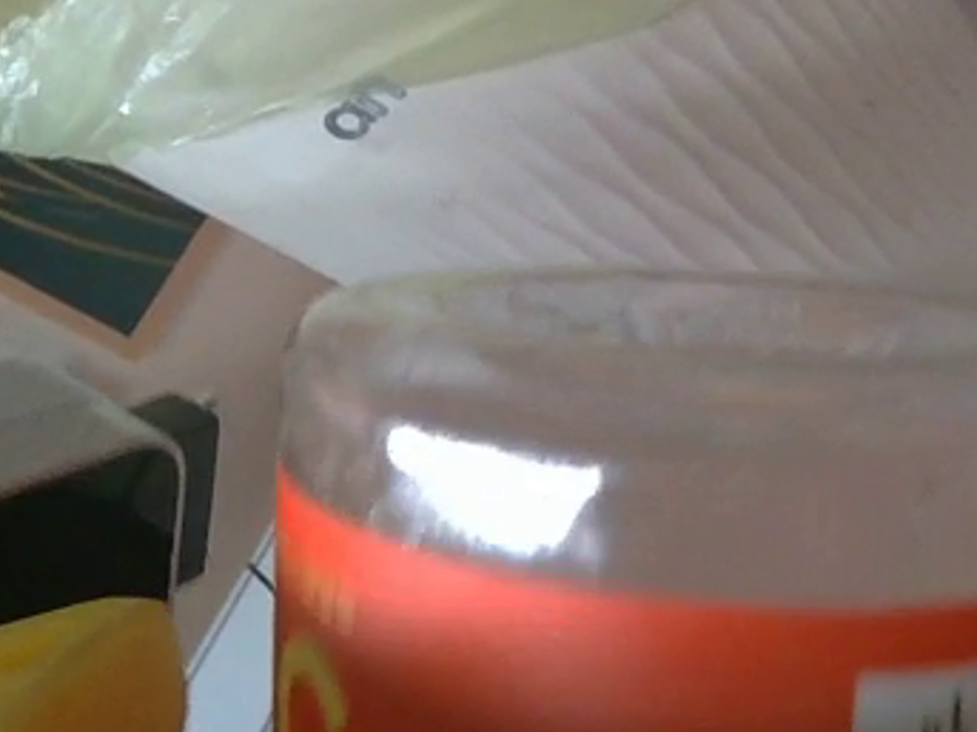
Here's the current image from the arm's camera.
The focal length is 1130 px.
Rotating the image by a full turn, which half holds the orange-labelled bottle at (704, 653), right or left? right
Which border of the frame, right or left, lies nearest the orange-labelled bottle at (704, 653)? right
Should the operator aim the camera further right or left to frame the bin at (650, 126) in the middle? right
